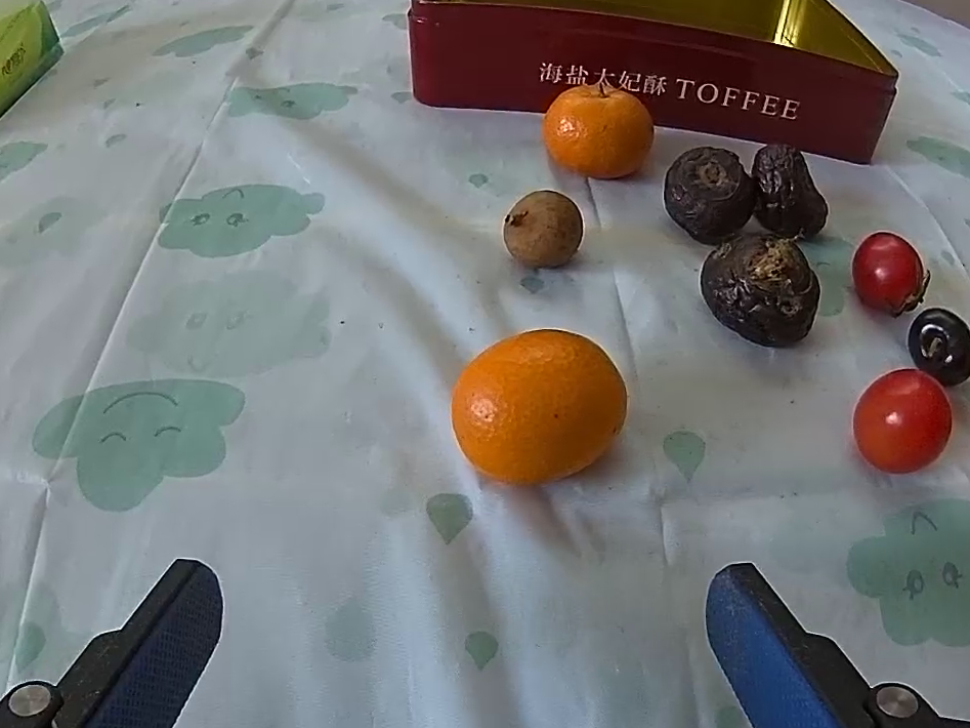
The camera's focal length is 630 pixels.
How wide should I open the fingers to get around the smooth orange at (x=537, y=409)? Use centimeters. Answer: about 4.1cm
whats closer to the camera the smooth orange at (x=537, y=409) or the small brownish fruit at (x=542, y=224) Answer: the smooth orange
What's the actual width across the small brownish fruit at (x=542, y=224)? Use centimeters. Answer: about 2.5cm
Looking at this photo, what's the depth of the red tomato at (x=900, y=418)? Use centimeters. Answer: about 13.9cm
